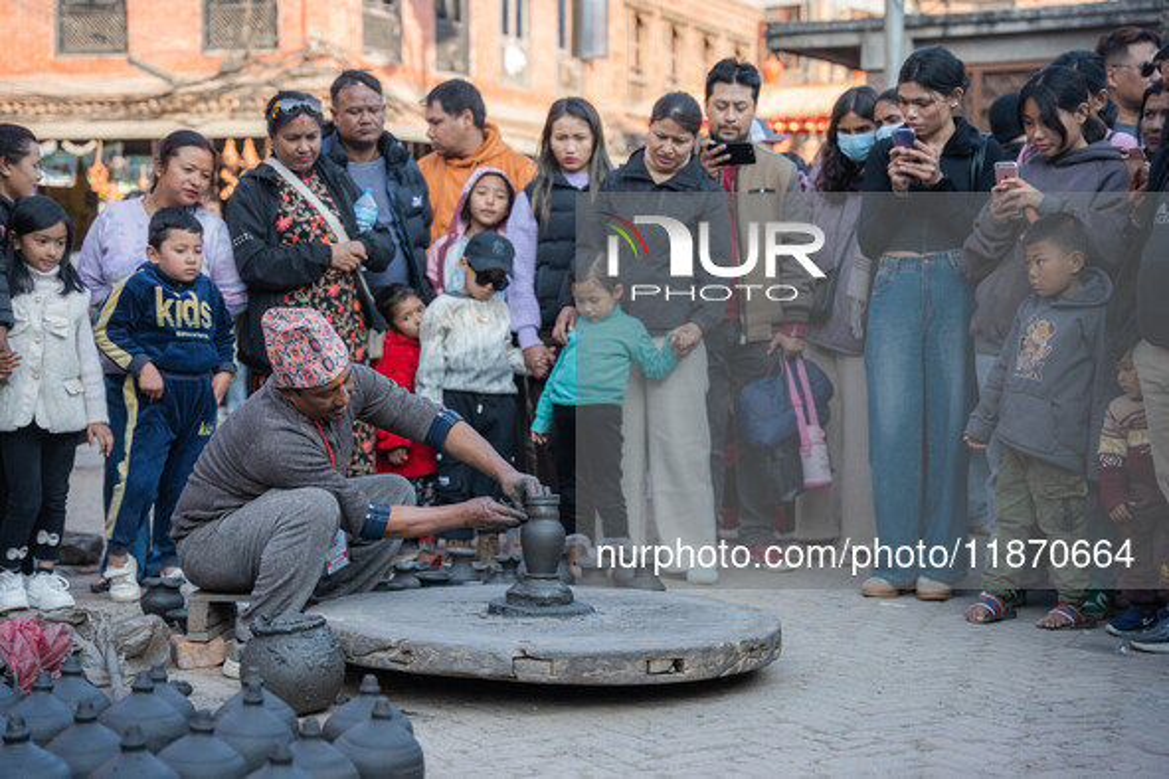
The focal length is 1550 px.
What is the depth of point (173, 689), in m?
3.945
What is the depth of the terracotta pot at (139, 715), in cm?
380.5
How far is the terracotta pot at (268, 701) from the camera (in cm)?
384.0
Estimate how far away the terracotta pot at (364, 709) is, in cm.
385.5
